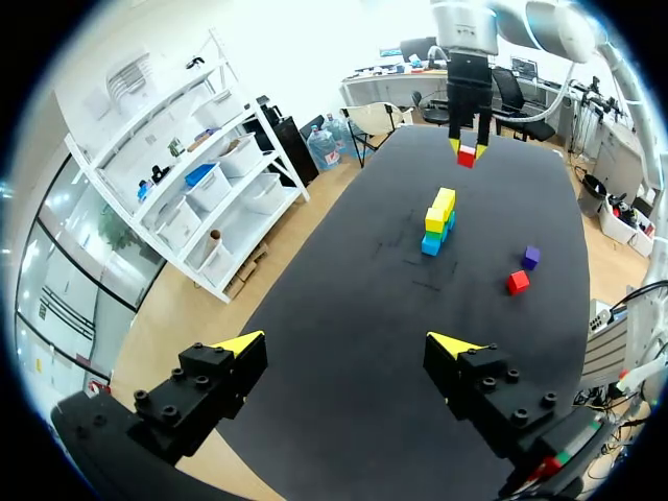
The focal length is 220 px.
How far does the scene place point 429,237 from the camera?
39.8cm

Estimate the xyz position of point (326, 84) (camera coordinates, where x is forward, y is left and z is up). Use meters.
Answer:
(2.031, 0.214, 2.039)

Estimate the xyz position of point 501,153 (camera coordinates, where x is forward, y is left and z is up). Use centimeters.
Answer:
(51.9, -50.8, 32.7)

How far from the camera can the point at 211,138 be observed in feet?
3.427

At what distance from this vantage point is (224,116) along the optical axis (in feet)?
3.428

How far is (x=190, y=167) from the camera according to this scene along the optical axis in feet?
4.301

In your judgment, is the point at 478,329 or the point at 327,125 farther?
the point at 327,125

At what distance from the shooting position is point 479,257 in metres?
0.371

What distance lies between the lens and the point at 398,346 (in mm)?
333

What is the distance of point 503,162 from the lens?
1.629 feet

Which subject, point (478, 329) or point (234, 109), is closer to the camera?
point (478, 329)

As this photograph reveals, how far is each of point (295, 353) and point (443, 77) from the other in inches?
101.21

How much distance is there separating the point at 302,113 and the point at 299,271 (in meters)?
2.197

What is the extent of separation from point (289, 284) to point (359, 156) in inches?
73.50

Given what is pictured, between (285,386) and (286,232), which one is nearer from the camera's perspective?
(285,386)

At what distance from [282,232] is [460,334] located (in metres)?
1.665

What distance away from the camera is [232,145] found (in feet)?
4.408

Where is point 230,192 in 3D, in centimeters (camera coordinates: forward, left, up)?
(130.8, 77.4, 42.5)

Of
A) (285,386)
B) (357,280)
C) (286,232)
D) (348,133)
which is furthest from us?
(348,133)

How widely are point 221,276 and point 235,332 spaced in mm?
425

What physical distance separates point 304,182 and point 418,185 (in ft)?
5.418

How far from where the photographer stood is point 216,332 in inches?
54.29

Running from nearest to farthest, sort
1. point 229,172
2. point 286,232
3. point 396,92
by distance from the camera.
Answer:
point 229,172
point 286,232
point 396,92
